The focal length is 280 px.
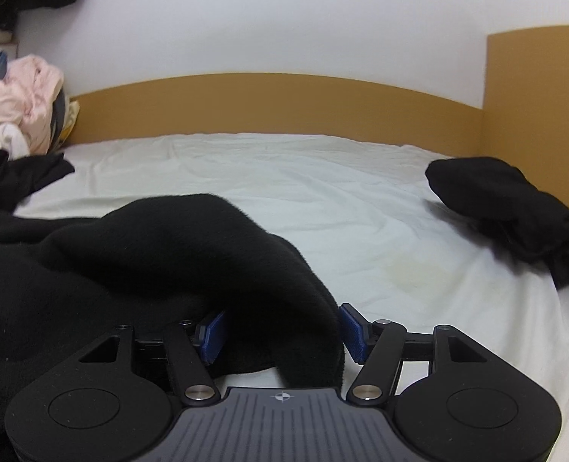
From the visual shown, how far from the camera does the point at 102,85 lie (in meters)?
0.721

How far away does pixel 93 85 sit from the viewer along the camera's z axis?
71.6 centimetres

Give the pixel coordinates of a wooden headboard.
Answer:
(280, 103)

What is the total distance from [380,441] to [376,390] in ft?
0.056

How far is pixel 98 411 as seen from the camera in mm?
40

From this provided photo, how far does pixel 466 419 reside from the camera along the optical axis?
40mm

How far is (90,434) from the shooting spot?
3.4 cm

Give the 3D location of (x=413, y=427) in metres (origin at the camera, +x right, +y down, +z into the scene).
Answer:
(0.025, 0.037, 0.040)

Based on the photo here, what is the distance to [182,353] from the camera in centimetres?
7.4

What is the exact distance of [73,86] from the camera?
0.704 meters

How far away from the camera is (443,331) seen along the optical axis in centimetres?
8.2

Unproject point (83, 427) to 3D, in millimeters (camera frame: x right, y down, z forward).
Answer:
(-40, 38, 35)
